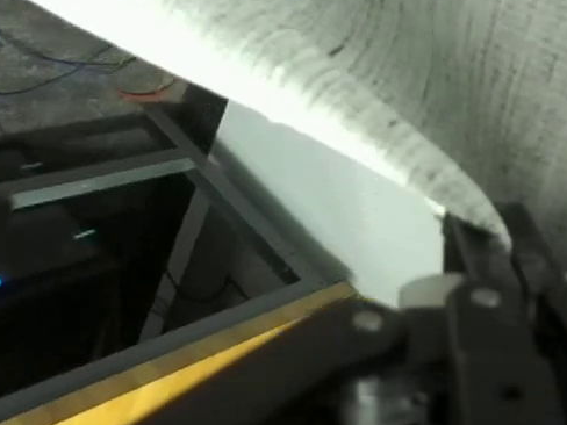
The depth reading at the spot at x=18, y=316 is 5.6 ft.
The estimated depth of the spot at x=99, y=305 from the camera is 6.2 ft.
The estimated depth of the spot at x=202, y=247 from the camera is 7.7 ft.
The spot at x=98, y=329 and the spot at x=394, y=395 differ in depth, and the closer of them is the spot at x=394, y=395.
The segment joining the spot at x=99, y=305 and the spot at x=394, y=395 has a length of 6.0 ft.
